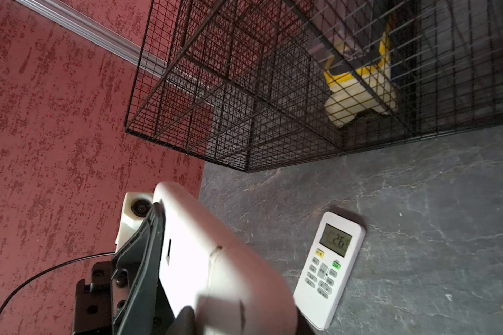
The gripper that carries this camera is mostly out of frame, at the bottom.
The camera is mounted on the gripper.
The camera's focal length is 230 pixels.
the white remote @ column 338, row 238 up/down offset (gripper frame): 0.098 m down
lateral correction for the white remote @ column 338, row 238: right
